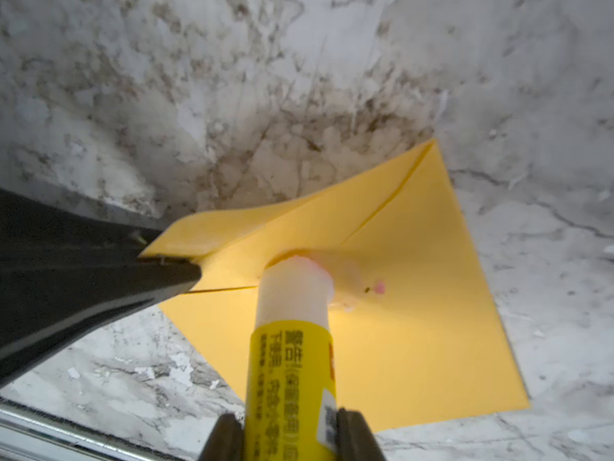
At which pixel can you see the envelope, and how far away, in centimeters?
[425, 305], 11.7 centimeters

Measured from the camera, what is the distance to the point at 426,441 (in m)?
0.16

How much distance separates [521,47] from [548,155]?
0.03m

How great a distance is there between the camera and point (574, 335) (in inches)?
4.84

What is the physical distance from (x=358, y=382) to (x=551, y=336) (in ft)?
0.23

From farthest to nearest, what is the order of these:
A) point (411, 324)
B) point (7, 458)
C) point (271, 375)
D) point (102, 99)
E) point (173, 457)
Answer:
point (7, 458) > point (173, 457) > point (411, 324) > point (102, 99) > point (271, 375)

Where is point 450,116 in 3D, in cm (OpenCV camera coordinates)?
(3.6, -2.7, 9.2)

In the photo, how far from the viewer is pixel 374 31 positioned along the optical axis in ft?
0.28

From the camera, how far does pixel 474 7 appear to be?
8.0 centimetres

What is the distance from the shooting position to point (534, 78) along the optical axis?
0.283 ft

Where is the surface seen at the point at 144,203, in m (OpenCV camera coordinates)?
(-0.054, -0.008, 0.111)

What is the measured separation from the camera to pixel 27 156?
106mm

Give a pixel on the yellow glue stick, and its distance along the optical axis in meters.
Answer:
(293,360), 0.076 meters

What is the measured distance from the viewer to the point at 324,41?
0.09 meters

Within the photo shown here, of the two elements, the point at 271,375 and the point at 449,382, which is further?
the point at 449,382

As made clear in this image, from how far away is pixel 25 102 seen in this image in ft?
0.32

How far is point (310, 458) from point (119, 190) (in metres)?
0.09

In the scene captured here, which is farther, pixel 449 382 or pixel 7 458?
pixel 7 458

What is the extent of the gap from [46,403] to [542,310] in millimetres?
240
